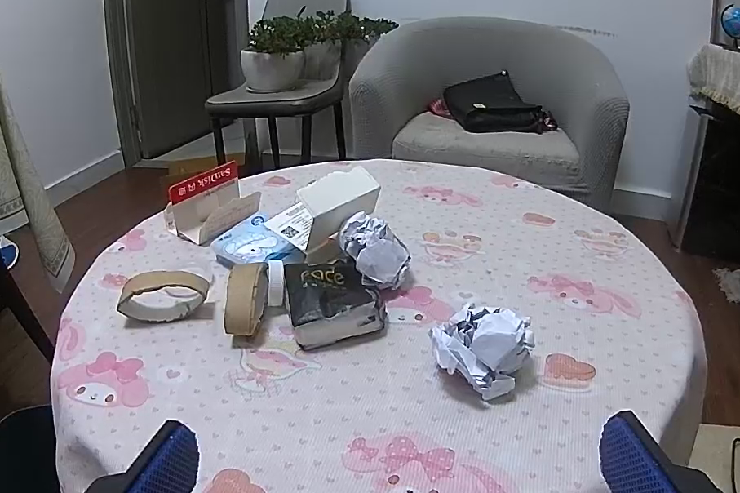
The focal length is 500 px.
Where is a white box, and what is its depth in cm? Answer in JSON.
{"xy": [339, 198], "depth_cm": 35.0}
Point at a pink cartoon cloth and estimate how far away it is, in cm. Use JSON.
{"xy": [399, 459], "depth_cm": 22.3}
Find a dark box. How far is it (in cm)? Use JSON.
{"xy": [335, 304], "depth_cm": 29.6}
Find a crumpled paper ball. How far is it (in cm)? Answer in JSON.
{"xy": [485, 347], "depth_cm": 24.9}
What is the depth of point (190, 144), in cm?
262.9
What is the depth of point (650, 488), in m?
0.08
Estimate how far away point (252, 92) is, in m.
1.58
